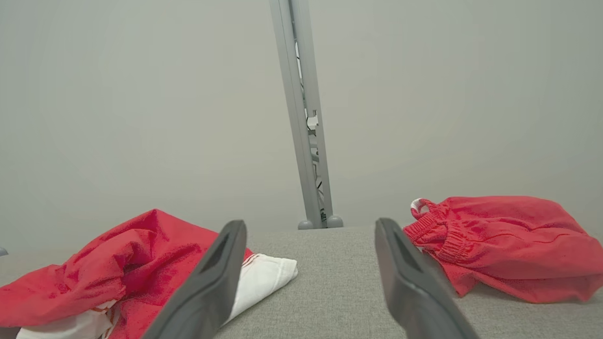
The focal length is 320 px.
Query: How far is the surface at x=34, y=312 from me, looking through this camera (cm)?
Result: Roughly 27.4 centimetres from the viewpoint.
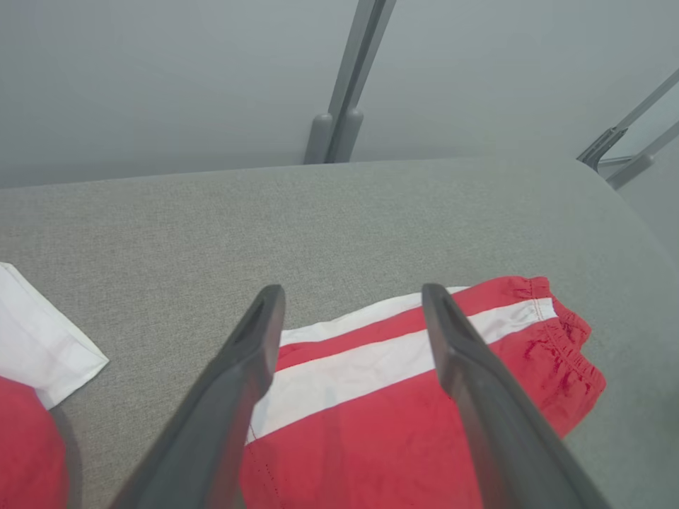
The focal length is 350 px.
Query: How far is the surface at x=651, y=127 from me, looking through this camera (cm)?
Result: Roughly 98.3 centimetres from the viewpoint.
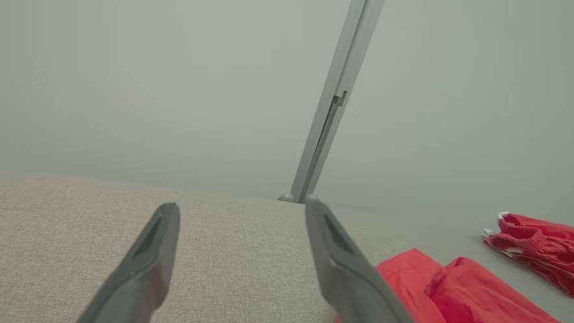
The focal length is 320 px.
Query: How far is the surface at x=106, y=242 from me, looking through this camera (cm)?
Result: Roughly 27.6 centimetres from the viewpoint.
